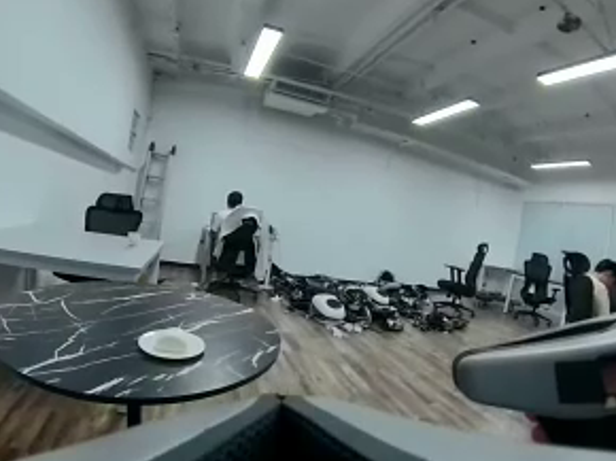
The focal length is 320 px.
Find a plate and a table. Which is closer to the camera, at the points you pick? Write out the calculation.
Plate: pixel (170, 345), depth ≈ 70.7 cm
Table: pixel (79, 340), depth ≈ 63.5 cm
Depths: 63.5 < 70.7
Answer: table
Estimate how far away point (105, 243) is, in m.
1.722
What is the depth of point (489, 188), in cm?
588.6
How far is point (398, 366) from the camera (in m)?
2.415
